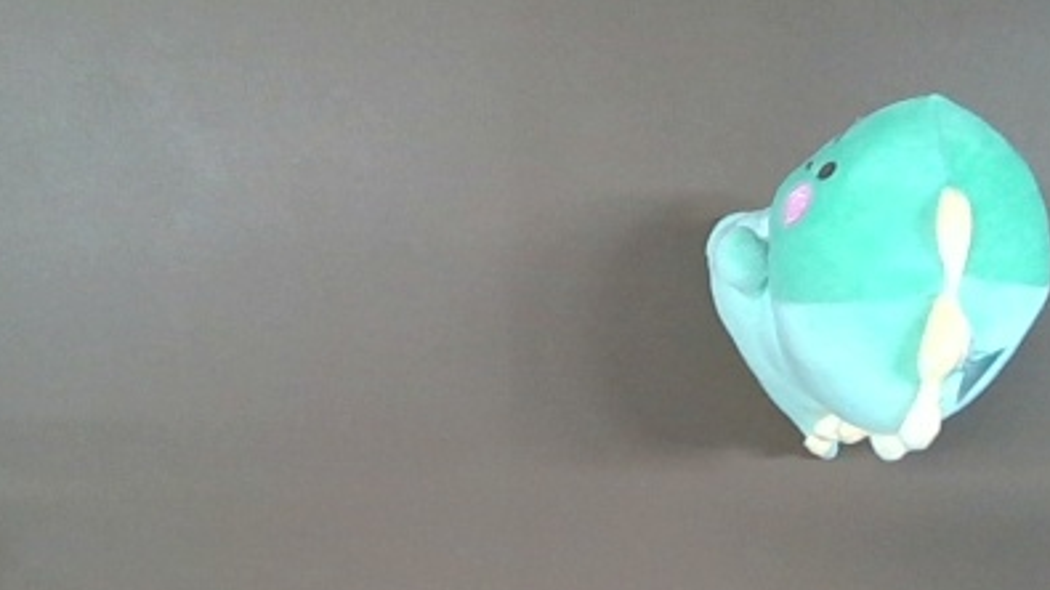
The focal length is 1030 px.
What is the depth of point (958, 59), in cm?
52.3
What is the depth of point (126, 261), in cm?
57.1
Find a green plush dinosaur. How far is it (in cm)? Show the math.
Pixel: (886, 283)
Endpoints: (812, 160), (979, 393)
Size in the image = sqrt((979 - 812)**2 + (393 - 160)**2) = 287 px
Physical size ~ 10.8 cm
Distance = focal length * physical size / size in the image = 1030 * 10.8 / 287 = 38.8 cm
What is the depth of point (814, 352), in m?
0.402
